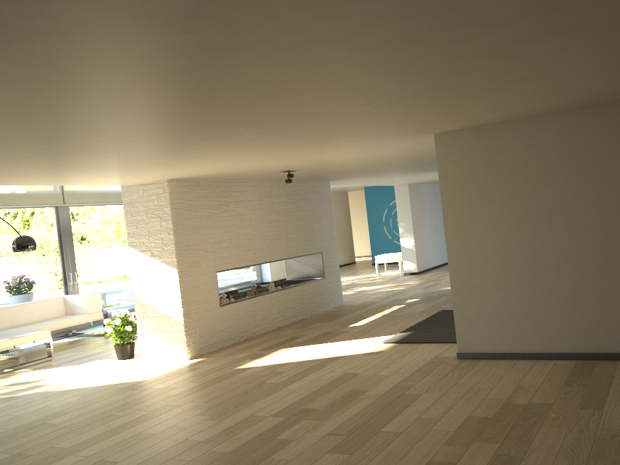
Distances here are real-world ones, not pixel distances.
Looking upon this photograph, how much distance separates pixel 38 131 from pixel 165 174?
2878mm

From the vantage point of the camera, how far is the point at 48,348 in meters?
7.94

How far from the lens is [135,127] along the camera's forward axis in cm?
365

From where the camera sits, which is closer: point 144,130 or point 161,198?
point 144,130

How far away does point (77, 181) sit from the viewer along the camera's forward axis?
20.0 feet

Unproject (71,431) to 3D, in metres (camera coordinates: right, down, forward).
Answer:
(-1.73, 1.44, 4.66)

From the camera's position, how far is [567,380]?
4.52 meters

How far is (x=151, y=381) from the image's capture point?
6.05 metres

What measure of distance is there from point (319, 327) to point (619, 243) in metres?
4.13

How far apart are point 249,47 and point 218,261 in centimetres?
532

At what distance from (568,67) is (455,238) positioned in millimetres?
2327

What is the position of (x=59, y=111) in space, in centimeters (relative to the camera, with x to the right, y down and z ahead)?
(-118, -57, 303)

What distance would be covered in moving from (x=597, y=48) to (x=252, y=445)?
2878 millimetres

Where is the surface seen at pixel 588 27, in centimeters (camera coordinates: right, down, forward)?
(112, -83, 259)

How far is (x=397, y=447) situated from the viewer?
3577 mm

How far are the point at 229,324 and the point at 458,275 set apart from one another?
311 centimetres

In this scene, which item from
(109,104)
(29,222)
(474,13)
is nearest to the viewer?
(474,13)

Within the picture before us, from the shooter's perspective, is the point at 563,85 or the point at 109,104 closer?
the point at 109,104

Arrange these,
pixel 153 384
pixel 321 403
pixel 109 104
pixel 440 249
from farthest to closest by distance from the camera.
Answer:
pixel 440 249
pixel 153 384
pixel 321 403
pixel 109 104

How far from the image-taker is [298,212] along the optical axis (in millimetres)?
9174

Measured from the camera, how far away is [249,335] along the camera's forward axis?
310 inches

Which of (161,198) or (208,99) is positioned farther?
(161,198)

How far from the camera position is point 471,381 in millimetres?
4783
